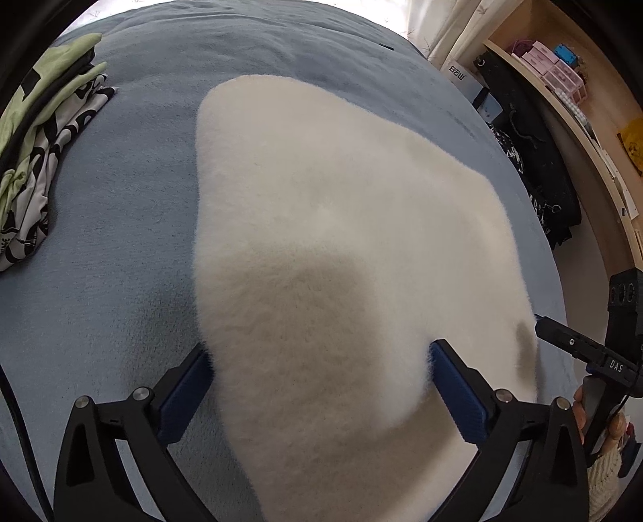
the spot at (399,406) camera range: 9 centimetres.
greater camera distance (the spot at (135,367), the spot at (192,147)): The spot at (192,147).
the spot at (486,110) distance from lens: 67 centimetres.
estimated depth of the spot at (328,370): 9 centimetres.
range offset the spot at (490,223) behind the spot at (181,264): 5 centimetres.
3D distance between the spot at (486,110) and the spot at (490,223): 93 centimetres.
